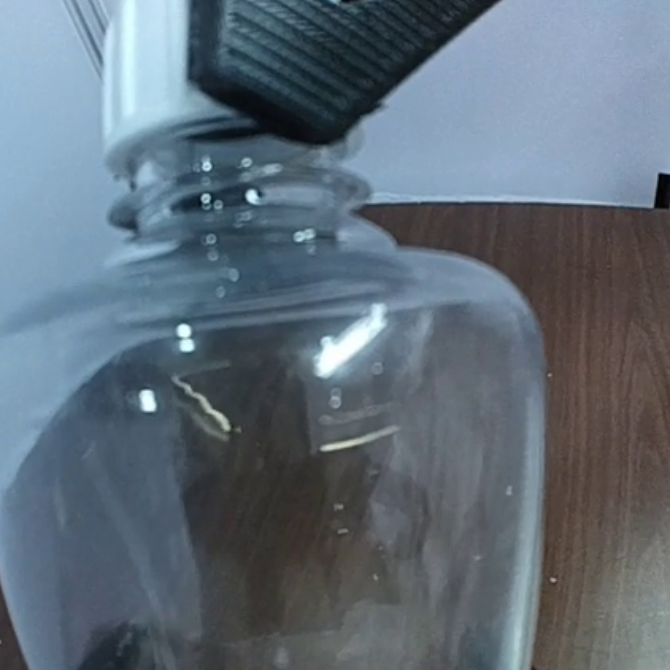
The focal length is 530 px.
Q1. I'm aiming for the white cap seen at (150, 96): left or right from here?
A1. Left.

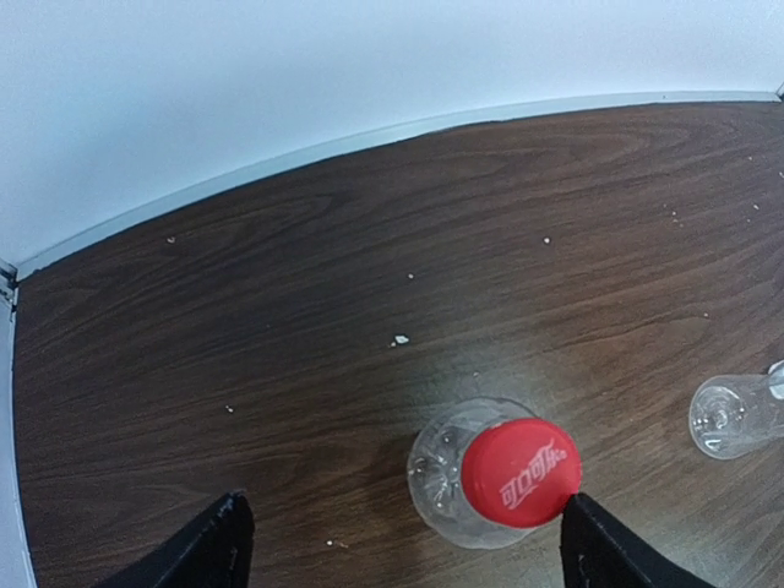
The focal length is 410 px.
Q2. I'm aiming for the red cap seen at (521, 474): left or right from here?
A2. Right.

